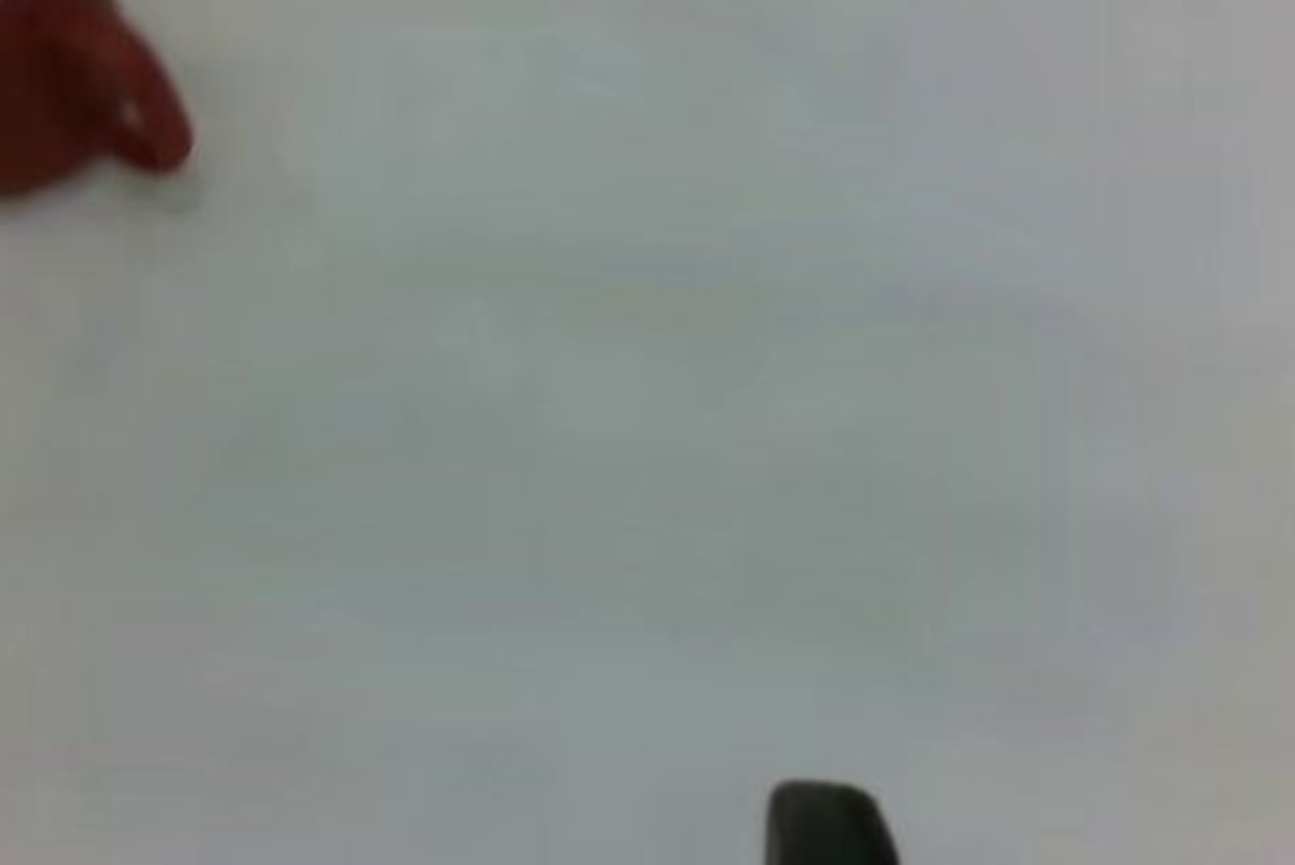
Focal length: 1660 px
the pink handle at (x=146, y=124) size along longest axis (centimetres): 6
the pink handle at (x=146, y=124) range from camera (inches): 21
